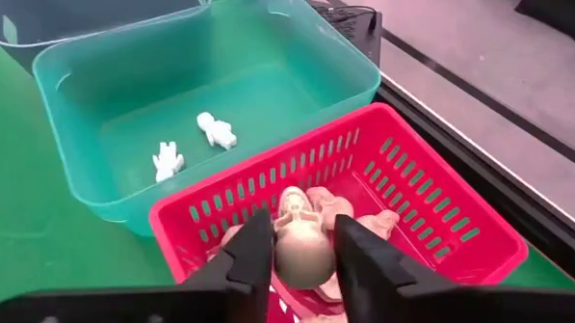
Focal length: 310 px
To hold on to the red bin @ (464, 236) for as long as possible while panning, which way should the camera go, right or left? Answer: Right.
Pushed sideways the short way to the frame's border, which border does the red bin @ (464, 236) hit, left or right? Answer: Right.
